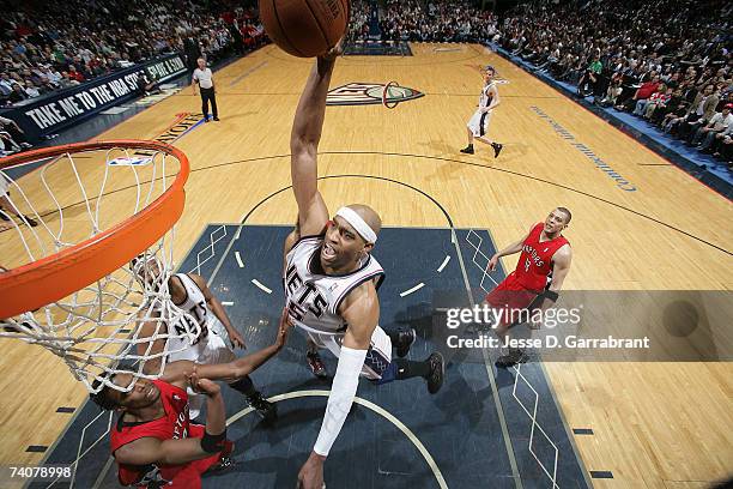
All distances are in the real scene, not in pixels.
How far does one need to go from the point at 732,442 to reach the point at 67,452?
5466 millimetres

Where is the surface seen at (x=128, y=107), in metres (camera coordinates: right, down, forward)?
(-6.93, -4.00, 11.77)

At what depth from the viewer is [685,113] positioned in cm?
995

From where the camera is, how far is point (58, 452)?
3.21 meters

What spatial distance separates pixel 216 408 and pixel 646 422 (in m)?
3.63

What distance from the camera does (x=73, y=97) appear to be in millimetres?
10320

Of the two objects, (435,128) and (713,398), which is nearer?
(713,398)

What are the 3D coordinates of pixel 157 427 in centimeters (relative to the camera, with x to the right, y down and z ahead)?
(-115, 101, 223)

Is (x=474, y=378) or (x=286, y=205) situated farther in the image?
(x=286, y=205)

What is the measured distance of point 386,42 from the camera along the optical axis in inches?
966

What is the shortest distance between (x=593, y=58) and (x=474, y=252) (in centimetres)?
1269

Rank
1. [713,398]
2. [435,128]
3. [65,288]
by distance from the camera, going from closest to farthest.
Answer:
[65,288]
[713,398]
[435,128]

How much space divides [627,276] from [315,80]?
16.0 feet

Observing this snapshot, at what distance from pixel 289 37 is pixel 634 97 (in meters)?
12.9

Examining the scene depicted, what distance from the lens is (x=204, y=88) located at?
10000mm

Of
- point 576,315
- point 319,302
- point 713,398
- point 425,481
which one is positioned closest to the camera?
point 319,302

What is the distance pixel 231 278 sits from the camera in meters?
5.05

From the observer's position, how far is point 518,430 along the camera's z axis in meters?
3.42

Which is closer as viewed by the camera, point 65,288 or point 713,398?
point 65,288

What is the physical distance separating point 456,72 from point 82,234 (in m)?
15.5

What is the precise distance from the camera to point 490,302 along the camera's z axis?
423 centimetres

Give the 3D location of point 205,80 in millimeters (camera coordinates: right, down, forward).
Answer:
(-3928, -3986, 9844)

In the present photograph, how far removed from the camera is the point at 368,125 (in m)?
10.7
